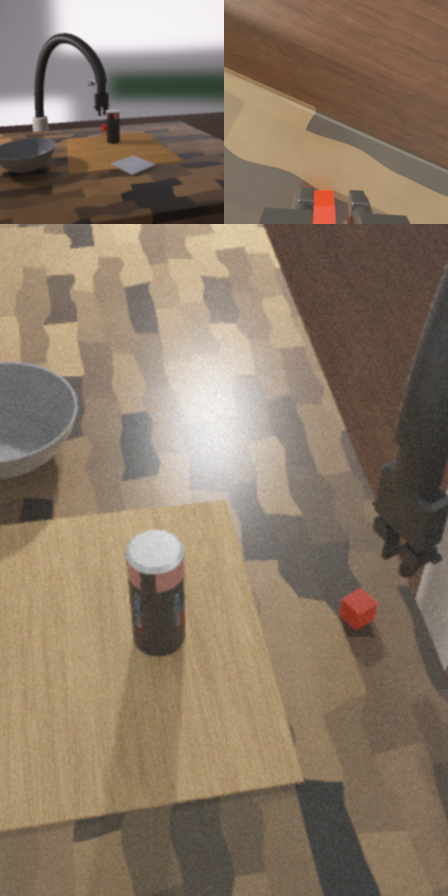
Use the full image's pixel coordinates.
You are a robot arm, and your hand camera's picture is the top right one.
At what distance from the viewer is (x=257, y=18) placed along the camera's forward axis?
108.8 centimetres

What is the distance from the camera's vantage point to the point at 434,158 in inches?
48.66

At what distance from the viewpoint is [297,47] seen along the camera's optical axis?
1.118 metres

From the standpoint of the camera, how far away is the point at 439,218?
239mm

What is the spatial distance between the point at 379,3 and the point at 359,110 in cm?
42.8

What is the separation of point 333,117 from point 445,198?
4.35 inches

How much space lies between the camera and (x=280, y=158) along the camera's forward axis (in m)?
0.222

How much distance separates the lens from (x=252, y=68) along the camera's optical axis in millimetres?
1120

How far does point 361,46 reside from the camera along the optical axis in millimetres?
1135

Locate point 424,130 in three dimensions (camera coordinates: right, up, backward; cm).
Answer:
(36.3, -7.9, -121.2)

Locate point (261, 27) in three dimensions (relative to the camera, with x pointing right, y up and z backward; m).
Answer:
(-0.296, 0.336, -1.095)

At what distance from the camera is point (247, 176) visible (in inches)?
8.76

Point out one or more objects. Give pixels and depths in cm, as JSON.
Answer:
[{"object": "block", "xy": [324, 207], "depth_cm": 20.3}]

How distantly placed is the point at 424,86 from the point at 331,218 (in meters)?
1.053
